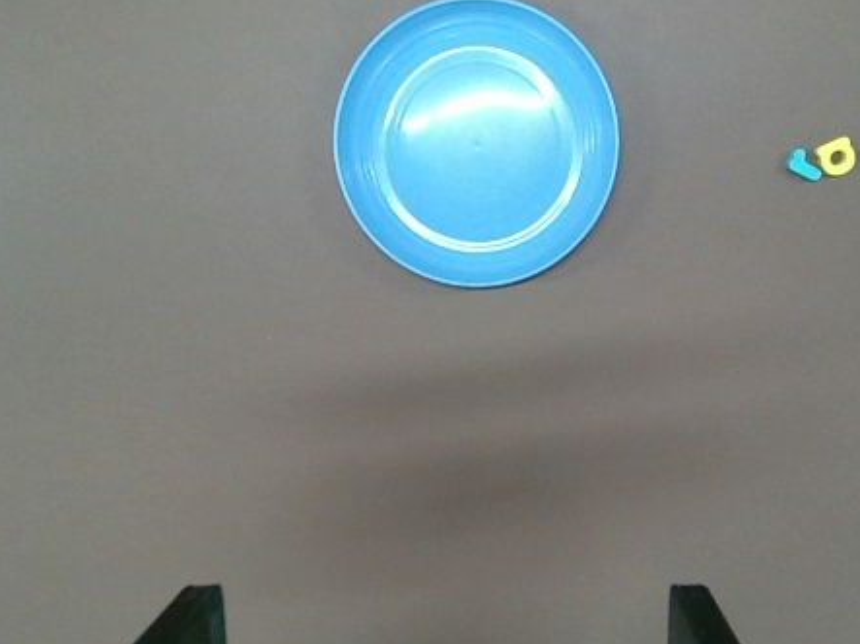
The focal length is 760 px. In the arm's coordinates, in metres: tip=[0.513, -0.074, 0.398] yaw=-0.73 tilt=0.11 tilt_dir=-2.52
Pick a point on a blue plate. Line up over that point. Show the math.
Blue plate: pixel (474, 140)
Going straight down, the gripper lands at: (496, 293)
Gap right in the image ≈ -0.012 m
Gap up in the image ≈ 0.111 m
Image right, in the arm's axes = (cos(yaw), sin(yaw)) = (cos(-0.73), sin(-0.73)) = (0.745, -0.667)
Image up, in the arm's axes = (-sin(yaw), cos(yaw)) = (0.667, 0.745)
Move = gap right × image right + gap up × image up = -0.012 × (0.745, -0.667) + 0.111 × (0.667, 0.745) = (0.065, 0.091) m
New position = tip + move = (0.513, -0.074) + (0.065, 0.091) = (0.578, 0.017) m
Length of the move = √(0.065² + 0.091²) = 0.112 m
Lined up already (within 0.02 m)? 0.112 ≥ 0.02, so no
